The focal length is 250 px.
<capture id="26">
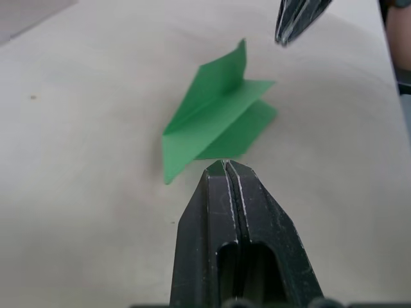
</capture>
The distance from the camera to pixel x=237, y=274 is sixty-two millimetres.
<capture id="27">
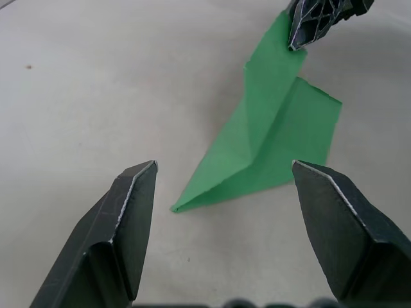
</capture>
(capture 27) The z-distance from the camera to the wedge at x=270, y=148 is one hundred seventy-four millimetres.
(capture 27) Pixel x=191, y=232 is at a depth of one hundred thirty-nine millimetres.
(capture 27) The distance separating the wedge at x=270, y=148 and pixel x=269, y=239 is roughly sixty-two millimetres.
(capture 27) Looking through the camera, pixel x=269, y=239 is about one hundred forty-one millimetres away.
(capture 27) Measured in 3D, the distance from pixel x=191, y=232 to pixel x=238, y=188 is thirty-nine millimetres.
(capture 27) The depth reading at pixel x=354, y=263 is sixty-one millimetres.
